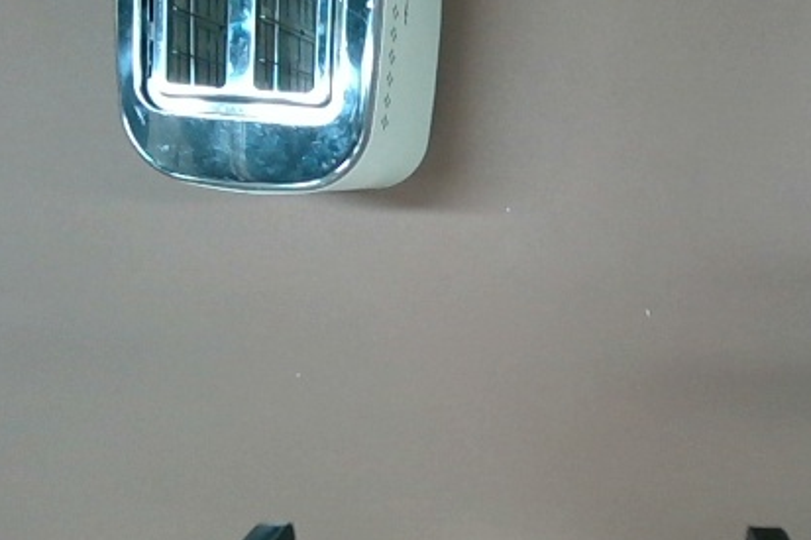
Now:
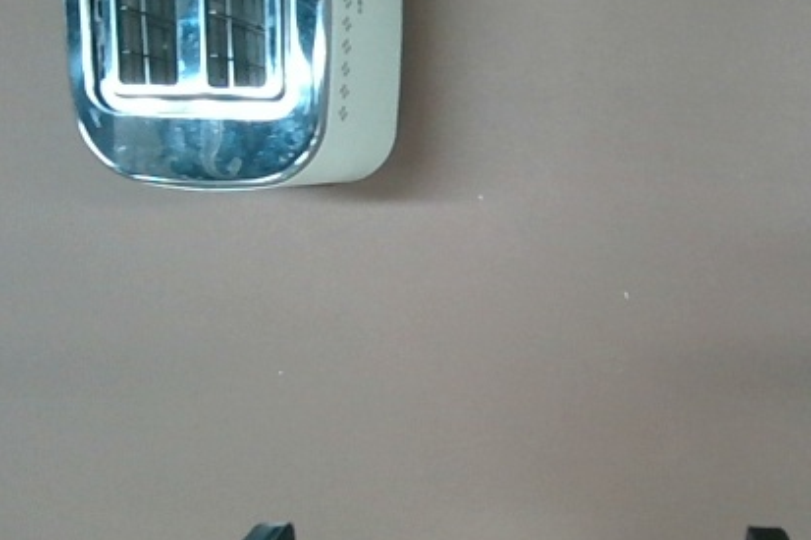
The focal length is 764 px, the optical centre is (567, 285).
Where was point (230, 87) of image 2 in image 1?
[275, 91]
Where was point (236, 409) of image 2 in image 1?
[253, 409]
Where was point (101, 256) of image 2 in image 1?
[126, 250]
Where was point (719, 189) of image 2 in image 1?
[745, 212]
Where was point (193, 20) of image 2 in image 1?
[244, 24]
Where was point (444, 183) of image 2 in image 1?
[473, 194]
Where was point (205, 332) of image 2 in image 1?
[226, 331]
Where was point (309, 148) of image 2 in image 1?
[351, 155]
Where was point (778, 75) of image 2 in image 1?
[808, 103]
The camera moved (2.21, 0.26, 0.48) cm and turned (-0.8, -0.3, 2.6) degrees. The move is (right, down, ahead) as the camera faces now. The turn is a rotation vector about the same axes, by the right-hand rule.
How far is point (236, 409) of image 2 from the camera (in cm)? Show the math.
Same point in image 1: (253, 409)
Lens distortion: small
With the camera's turn undone = (253, 409) rotated by (0.8, 0.3, -2.6) degrees = (264, 412)
Shift in x = 264 - 236 = 28 px
Pixels from centre = 264 - 567 = -303 px
Depth = (focal length * move right - pixels from centre * move ahead) / shift = (764 * 2.21 - (-303) * 0.48) / 28 = (1688.44 - (-145.44)) / 28 = 1833.88 / 28 = 65.5 cm
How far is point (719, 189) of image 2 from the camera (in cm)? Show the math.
Same point in image 1: (745, 212)
Lens distortion: small
With the camera's turn undone = (745, 212) rotated by (0.8, 0.3, -2.6) degrees = (746, 193)
Shift in x = 746 - 719 = 27 px
Pixels from centre = 746 - 567 = 179 px
Depth = (focal length * move right - pixels from centre * move ahead) / shift = (764 * 2.21 - 179 * 0.48) / 27 = (1688.44 - 85.92) / 27 = 1602.52 / 27 = 59.4 cm
